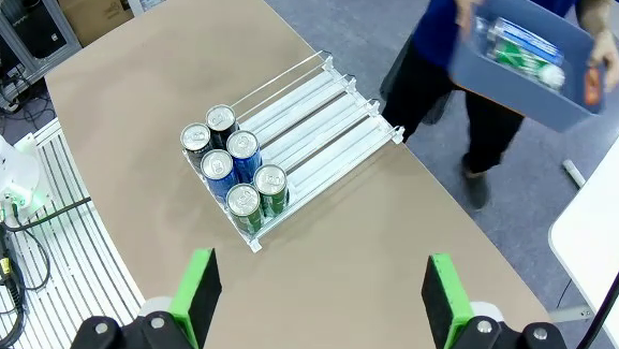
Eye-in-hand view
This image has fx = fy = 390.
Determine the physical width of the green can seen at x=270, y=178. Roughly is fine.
4 centimeters
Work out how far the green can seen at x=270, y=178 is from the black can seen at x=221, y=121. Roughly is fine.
14 centimeters
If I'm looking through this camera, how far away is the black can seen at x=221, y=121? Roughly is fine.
65 centimeters
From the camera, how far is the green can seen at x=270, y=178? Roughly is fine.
60 centimeters
